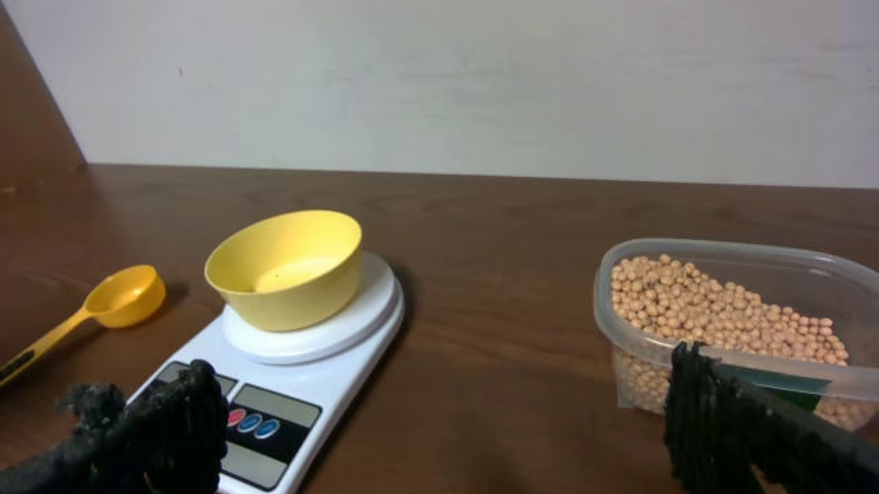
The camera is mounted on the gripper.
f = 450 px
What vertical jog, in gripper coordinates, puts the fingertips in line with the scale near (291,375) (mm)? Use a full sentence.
For the arm to point straight at the scale near (291,375), its up/down shift in the tool frame is 139 mm down.
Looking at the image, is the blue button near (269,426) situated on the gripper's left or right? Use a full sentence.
To grasp the blue button near (269,426), the jaws have to slide left.
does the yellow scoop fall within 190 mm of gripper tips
No
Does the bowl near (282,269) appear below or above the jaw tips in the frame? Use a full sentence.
In the frame, the bowl near (282,269) is above the jaw tips.
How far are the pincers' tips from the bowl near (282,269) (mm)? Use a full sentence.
Measured from the fingertips, the bowl near (282,269) is 314 mm away.
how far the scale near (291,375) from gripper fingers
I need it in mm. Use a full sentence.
Distance from the claw tips to the scale is estimated at 241 mm.
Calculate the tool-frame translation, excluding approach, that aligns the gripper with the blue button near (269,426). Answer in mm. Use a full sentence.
To line the gripper up with the blue button near (269,426) in its own frame, it should move 104 mm left and 146 mm down.
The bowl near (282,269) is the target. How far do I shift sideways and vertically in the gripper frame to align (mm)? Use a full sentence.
The in-plane displacement from the gripper axis to the bowl near (282,269) amounts to 133 mm left and 106 mm down.
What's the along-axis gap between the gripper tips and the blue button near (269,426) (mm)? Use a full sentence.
Projected onto the approach axis, the distance from the fingertips to the blue button near (269,426) comes to 131 mm.
